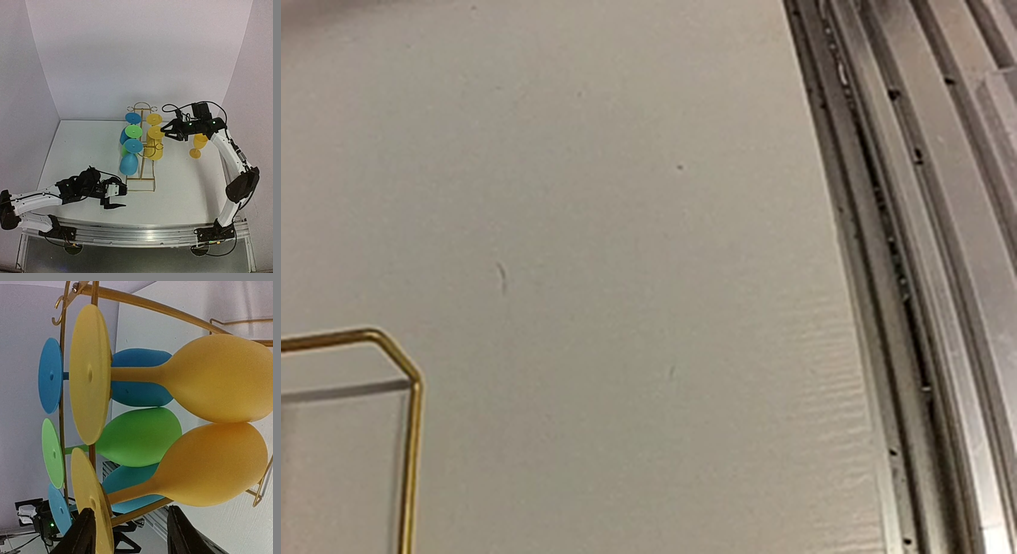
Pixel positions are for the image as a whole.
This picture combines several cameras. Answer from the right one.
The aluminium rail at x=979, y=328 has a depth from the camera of 30.5 centimeters.
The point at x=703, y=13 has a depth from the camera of 42.9 centimeters.
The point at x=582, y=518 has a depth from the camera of 30.1 centimeters.
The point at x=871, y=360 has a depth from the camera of 32.0 centimeters.
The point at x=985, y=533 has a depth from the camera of 26.7 centimeters.
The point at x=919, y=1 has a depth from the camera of 40.1 centimeters.
